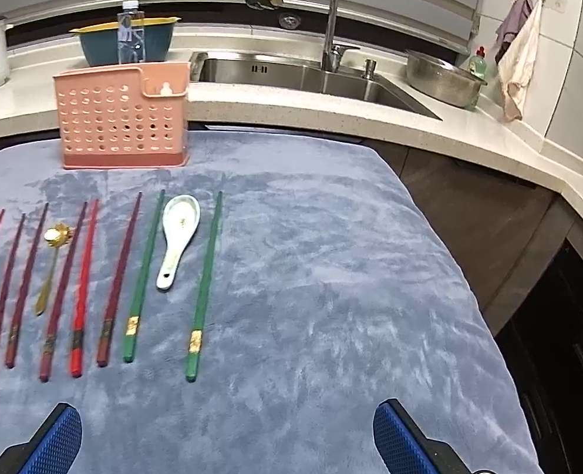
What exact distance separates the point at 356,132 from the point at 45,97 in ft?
2.015

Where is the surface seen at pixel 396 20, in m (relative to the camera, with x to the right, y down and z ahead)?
(0.392, -0.765, 1.077)

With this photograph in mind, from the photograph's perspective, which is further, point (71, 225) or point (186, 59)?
point (186, 59)

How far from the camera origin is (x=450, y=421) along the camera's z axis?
9.03 inches

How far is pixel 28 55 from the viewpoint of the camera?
2.853ft

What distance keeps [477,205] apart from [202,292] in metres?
0.760

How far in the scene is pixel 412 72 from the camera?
3.361 feet

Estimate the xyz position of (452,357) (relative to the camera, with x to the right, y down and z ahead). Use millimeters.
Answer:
(143, 96, 280)

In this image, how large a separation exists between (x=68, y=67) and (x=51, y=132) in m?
0.429

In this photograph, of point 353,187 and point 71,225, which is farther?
point 353,187

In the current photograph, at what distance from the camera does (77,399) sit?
0.198 meters

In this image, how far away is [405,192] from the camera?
1.729 ft

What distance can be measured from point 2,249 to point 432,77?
43.40 inches

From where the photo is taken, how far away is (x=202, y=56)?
95.8 centimetres

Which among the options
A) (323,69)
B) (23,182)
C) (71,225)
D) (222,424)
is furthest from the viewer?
(323,69)

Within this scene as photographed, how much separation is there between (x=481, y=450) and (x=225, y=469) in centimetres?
19.1

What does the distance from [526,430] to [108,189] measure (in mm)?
518

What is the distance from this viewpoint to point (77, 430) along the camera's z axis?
0.294 feet

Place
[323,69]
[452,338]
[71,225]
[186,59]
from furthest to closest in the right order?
[323,69] → [186,59] → [71,225] → [452,338]

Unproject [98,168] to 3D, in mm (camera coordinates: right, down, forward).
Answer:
(-262, -106, 454)

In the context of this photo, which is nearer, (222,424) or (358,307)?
(222,424)

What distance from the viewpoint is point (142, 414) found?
20.2cm

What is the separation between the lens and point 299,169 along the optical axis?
49.6 centimetres
